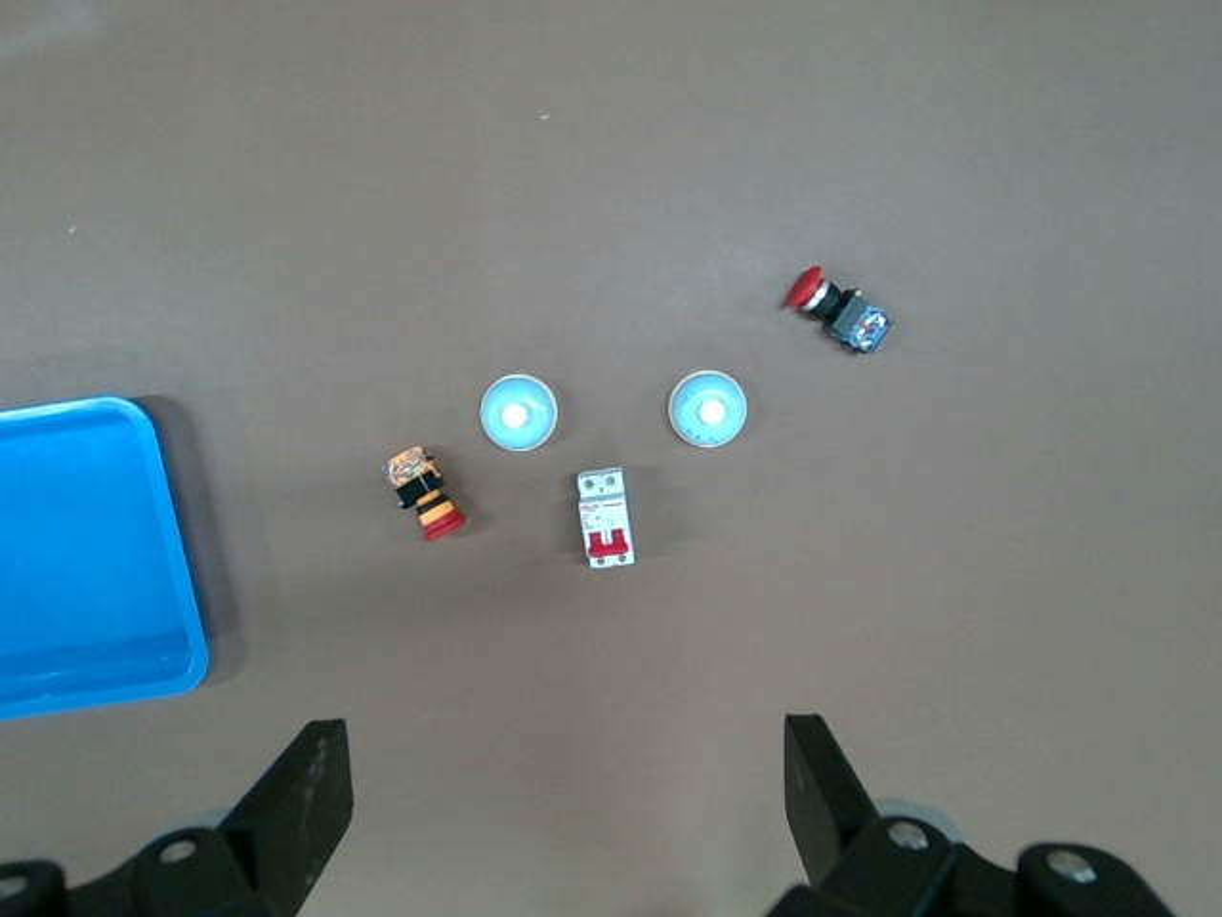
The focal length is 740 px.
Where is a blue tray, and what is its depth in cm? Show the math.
Position in the image: (100, 612)
Endpoints: (64, 404), (106, 701)
Span in the image = sqrt((106 - 64)**2 + (701 - 404)**2) = 300 px
True span ~ 25.9 cm
Distance = focal length * true span / span in the image = 740 * 25.9 / 300 = 63.9 cm
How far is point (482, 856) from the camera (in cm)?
69.2
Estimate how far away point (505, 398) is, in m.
0.595
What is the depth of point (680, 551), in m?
0.644
